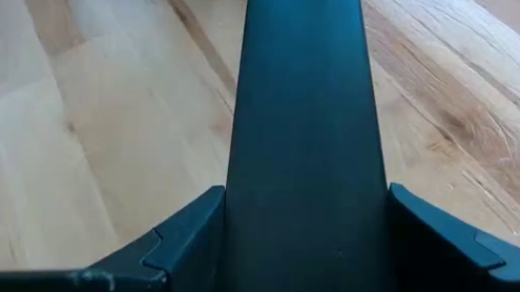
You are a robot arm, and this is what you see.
Operator: Find how much the long black strip is above or below the end effector axis, per the wrist camera.
Robot: down 0.6 cm
